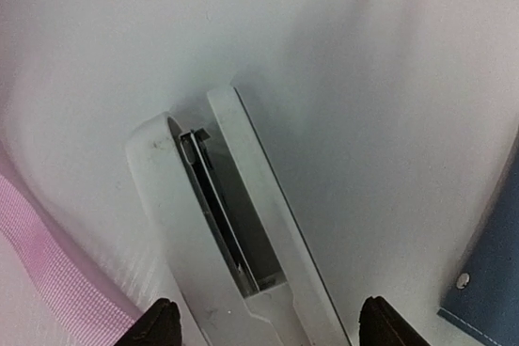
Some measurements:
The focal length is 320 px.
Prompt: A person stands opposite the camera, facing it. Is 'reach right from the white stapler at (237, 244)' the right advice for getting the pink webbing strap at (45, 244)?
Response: Yes

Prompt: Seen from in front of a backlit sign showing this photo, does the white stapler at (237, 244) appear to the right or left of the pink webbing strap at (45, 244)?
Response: Right

